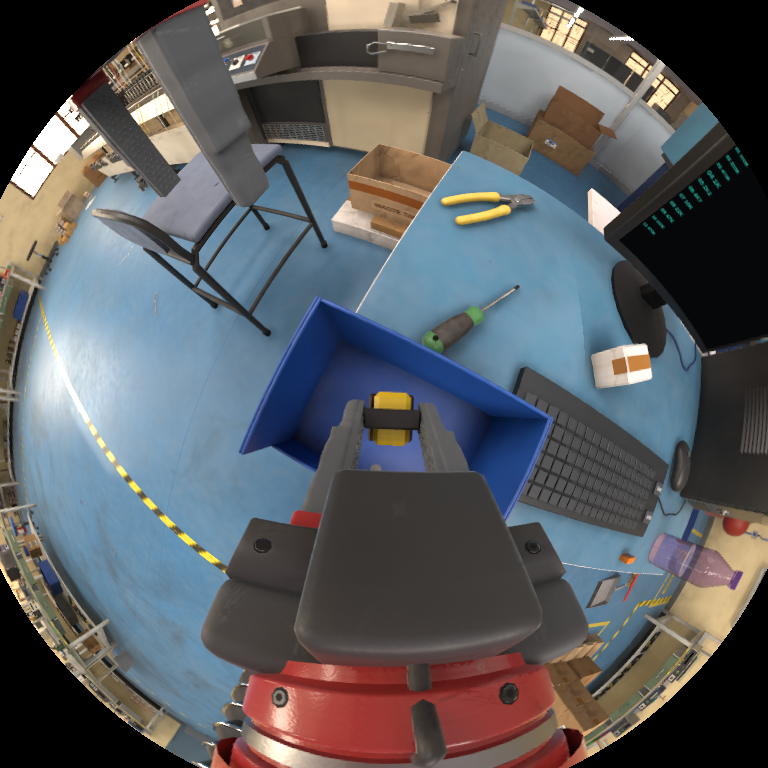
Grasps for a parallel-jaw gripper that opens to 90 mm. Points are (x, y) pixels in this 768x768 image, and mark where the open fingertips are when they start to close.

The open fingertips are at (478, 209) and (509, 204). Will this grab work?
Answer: No

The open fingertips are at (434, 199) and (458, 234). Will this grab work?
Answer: No

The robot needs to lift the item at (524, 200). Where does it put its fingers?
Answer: [[481, 189], [509, 226]]

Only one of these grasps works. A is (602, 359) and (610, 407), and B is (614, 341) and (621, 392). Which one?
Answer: B

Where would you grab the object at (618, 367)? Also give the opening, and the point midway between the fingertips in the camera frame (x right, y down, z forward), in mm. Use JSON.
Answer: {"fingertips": [[619, 341], [627, 391]], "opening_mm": 71, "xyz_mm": [334, -25, 246]}

